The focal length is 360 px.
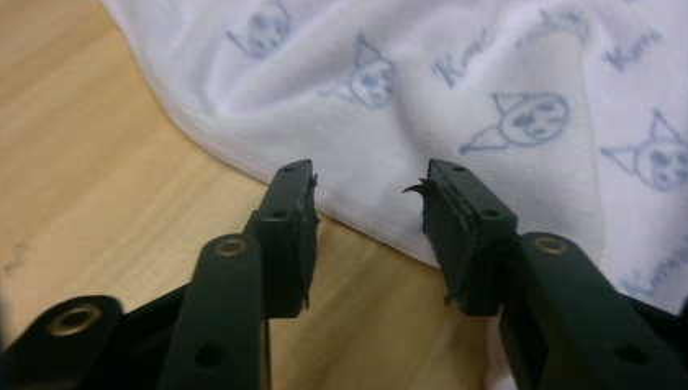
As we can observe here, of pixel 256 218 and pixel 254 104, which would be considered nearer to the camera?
pixel 256 218

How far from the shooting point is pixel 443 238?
0.09 metres

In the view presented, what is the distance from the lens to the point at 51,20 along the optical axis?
149 millimetres

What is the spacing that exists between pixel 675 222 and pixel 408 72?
0.09 m

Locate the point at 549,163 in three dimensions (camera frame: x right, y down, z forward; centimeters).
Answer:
(5.9, -0.9, 10.2)

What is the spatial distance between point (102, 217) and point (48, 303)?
3.1 centimetres

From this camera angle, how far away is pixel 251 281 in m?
0.06

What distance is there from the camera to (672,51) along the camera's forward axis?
0.409ft

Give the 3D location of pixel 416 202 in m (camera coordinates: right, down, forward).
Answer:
(0.021, 0.002, 0.103)

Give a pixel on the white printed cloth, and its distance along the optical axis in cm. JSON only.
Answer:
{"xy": [456, 104], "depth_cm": 11.3}

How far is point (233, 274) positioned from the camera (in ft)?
0.21

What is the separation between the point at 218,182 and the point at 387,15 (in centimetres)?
8.5

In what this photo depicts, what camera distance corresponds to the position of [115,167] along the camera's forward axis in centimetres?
12.7

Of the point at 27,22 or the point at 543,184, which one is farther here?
the point at 27,22

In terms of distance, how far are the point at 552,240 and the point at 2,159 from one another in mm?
177

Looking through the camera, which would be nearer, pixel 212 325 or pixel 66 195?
pixel 212 325

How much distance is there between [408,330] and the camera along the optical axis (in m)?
0.11

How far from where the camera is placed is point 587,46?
0.13 metres
